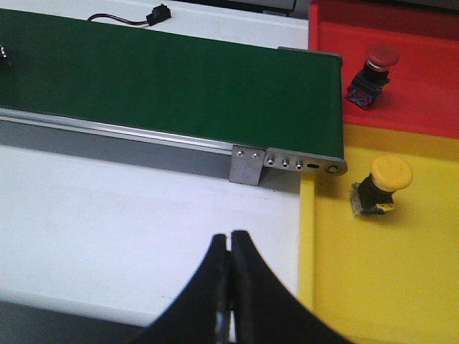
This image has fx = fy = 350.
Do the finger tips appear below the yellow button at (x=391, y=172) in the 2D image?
Yes
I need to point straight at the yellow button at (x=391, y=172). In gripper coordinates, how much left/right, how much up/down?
Right 0.148 m; down 0.053 m
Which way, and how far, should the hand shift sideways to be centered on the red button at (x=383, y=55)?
Right 0.177 m
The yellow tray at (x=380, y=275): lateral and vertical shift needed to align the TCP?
Right 0.146 m; down 0.155 m
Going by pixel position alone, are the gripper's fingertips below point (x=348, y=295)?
No
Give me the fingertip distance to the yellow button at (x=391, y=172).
Approx. 0.262 m
